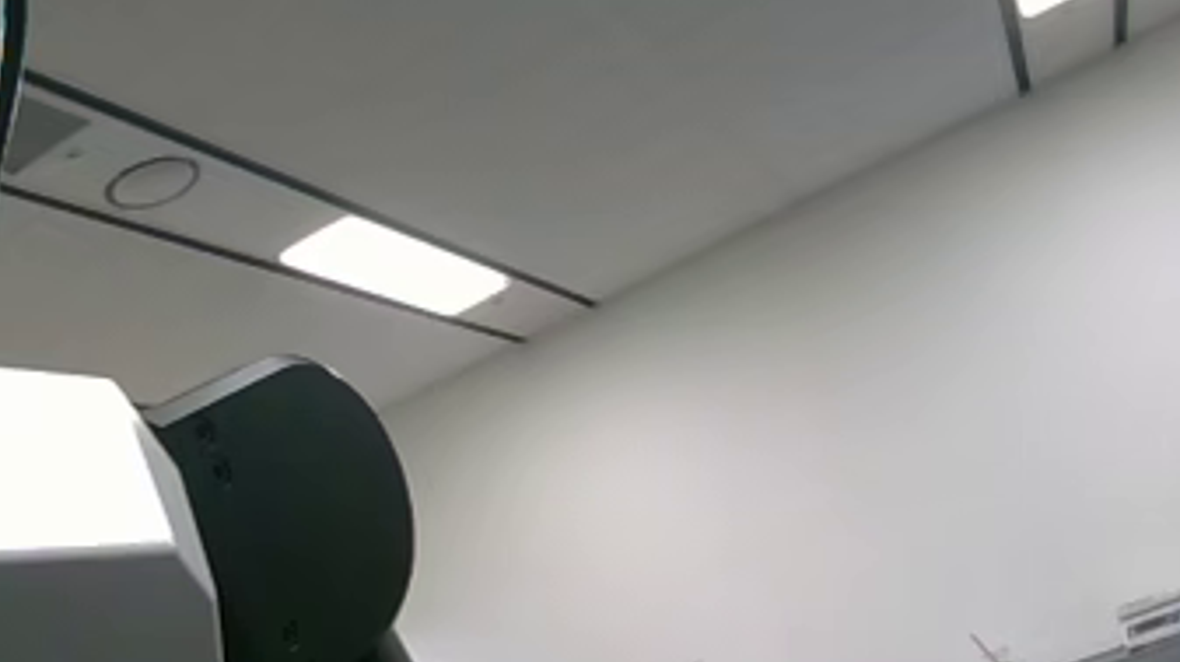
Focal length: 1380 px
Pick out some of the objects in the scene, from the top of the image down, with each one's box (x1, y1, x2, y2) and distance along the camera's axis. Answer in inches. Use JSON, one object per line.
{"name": "round ceiling speaker", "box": [105, 154, 203, 214], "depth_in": 137.1}
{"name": "rectangular ceiling light", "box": [280, 217, 508, 315], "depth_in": 170.6}

